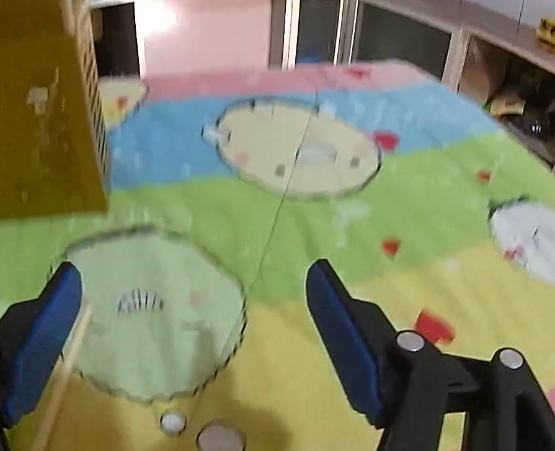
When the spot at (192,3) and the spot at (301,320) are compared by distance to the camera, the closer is the spot at (301,320).
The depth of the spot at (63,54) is 6.8 inches.
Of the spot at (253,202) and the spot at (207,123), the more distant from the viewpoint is the spot at (207,123).
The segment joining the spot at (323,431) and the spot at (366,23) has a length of 61.3 inches.
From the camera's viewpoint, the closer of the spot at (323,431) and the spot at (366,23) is the spot at (323,431).
